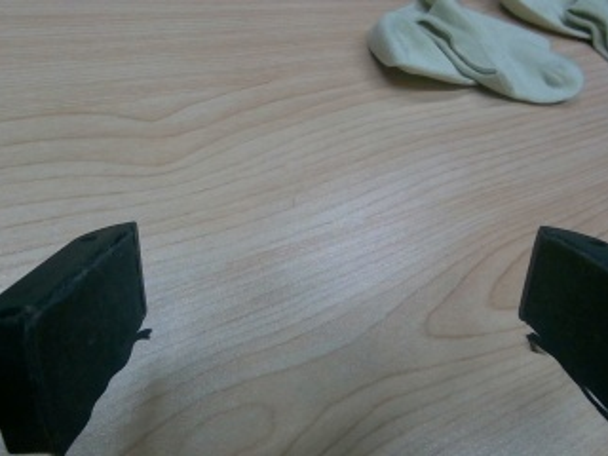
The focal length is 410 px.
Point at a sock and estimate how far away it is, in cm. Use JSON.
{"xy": [496, 52], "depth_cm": 23.3}
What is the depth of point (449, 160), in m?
0.182
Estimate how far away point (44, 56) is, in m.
0.179
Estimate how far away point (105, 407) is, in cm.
10.1
